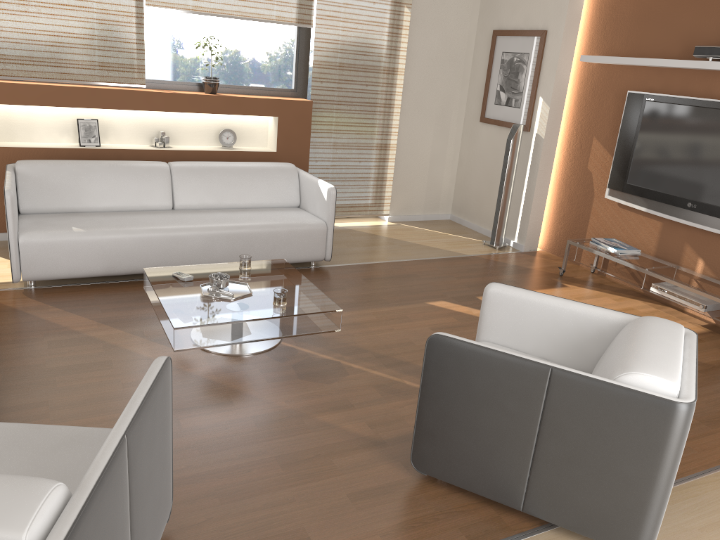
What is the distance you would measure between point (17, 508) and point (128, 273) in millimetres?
3207

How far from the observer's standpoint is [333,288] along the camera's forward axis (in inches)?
179

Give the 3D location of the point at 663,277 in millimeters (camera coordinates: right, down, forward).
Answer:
(2163, 53, 4446)

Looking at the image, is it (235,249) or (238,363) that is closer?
(238,363)

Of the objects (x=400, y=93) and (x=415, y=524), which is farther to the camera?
(x=400, y=93)

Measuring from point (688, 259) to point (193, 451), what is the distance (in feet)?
12.9

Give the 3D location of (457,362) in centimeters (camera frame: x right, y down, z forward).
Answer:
(36, 34, 230)

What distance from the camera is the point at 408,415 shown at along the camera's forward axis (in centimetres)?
300

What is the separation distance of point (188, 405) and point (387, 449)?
95 cm

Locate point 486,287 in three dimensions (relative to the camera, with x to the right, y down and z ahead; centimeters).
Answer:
(60, 8, 294)

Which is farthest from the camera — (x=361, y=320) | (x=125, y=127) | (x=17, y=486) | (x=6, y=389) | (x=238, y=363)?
(x=125, y=127)

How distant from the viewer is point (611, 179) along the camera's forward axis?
17.1ft

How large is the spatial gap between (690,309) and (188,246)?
3.77 metres

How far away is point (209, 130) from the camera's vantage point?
5.62m

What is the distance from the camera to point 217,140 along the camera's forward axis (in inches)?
224

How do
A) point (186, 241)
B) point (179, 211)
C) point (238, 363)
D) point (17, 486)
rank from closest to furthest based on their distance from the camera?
point (17, 486) < point (238, 363) < point (186, 241) < point (179, 211)

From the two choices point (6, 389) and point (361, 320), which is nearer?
point (6, 389)

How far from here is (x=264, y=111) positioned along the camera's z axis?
5538 mm

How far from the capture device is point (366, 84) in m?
5.99

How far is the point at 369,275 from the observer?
16.1 ft

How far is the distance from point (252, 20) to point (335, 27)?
2.54ft

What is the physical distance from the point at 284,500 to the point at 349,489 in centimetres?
26

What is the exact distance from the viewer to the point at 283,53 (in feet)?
19.0
